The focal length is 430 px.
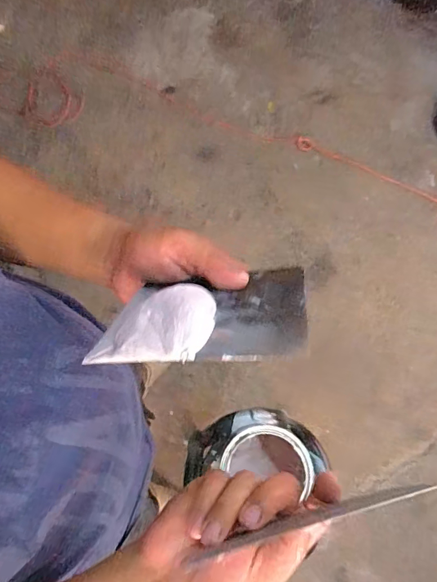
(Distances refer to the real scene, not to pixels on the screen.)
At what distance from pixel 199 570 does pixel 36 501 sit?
128 mm

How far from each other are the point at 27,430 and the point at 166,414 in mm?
1103

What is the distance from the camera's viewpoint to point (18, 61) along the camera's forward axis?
69.15 inches

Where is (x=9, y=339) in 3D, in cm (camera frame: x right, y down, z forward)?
(-15.7, 3.7, 32.4)

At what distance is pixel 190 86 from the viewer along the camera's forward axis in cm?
186.3

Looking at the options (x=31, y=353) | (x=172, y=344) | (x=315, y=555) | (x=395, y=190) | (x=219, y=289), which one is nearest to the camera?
(x=172, y=344)

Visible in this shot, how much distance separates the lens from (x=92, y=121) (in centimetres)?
181.6

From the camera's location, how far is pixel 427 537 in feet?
4.26

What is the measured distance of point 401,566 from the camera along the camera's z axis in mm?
1250

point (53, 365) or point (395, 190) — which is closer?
point (53, 365)

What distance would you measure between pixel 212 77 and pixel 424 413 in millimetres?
1577

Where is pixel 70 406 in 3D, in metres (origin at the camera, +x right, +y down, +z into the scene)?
(-0.123, 0.095, 0.356)

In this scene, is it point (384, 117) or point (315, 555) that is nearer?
point (315, 555)

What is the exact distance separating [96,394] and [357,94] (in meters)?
1.89

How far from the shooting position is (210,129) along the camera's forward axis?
6.118 ft

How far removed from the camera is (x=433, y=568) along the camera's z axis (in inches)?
50.17

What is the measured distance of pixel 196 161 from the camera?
1858mm

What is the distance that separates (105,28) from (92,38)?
2.82 inches

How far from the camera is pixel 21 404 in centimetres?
32.1

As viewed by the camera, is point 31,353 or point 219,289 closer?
point 219,289

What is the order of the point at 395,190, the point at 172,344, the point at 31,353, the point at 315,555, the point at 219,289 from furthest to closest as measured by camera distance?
the point at 395,190 → the point at 315,555 → the point at 31,353 → the point at 219,289 → the point at 172,344

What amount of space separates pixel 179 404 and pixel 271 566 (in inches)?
45.62

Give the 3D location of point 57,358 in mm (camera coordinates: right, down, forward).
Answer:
(-136, 57, 364)
